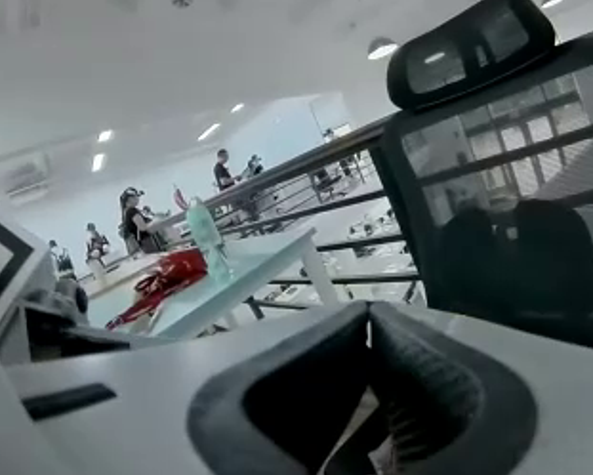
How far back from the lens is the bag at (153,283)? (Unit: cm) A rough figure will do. 104 centimeters
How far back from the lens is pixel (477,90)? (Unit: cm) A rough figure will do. 40 centimeters
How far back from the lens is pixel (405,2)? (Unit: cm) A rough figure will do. 337 centimeters
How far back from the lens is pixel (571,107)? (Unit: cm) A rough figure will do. 28 centimeters
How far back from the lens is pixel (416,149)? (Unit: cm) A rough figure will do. 56 centimeters
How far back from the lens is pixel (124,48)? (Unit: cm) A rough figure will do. 298 centimeters
